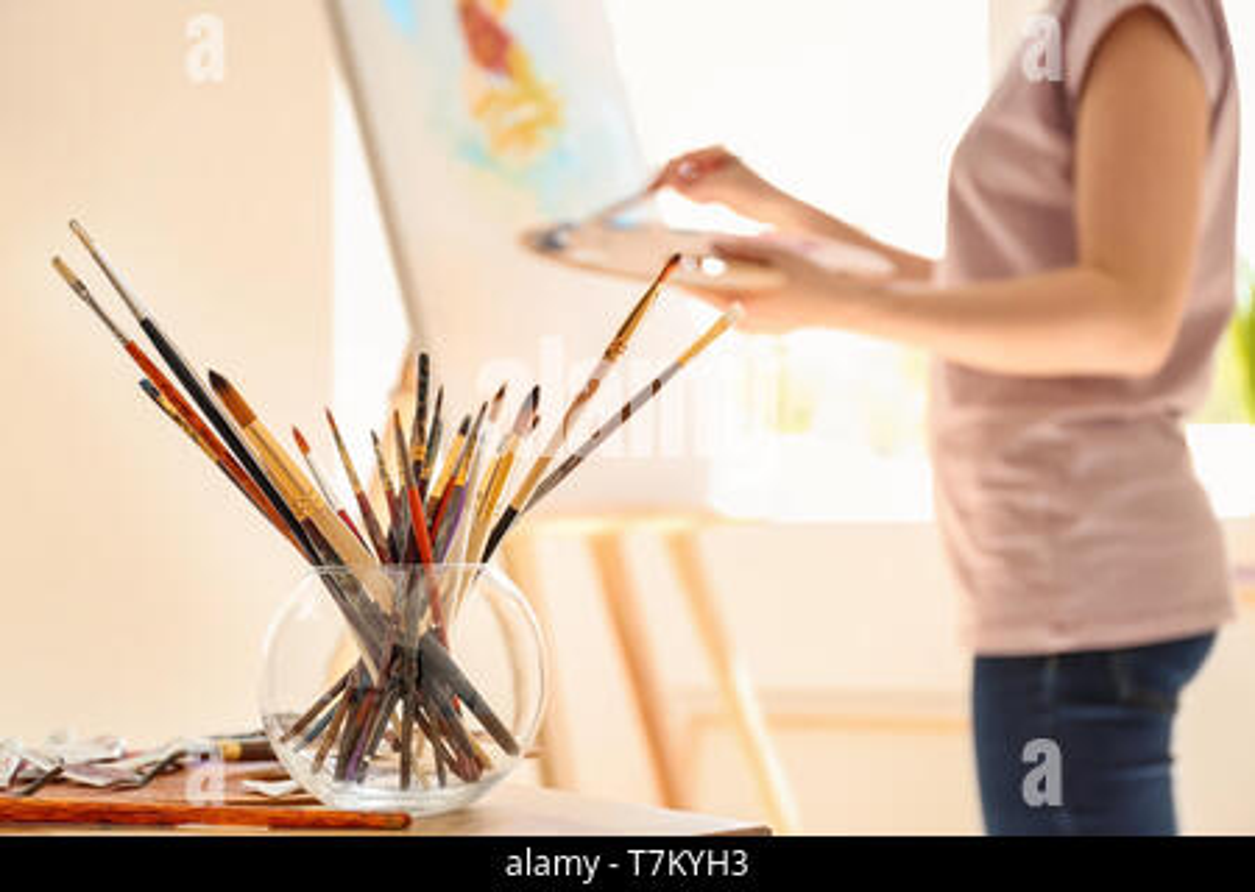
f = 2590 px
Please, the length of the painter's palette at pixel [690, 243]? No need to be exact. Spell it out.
One foot
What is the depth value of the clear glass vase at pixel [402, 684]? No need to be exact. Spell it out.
Five feet
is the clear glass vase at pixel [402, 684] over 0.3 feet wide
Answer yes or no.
Yes
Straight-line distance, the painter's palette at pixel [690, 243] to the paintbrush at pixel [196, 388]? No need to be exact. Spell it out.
Four feet
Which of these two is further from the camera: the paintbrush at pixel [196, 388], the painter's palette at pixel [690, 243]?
The painter's palette
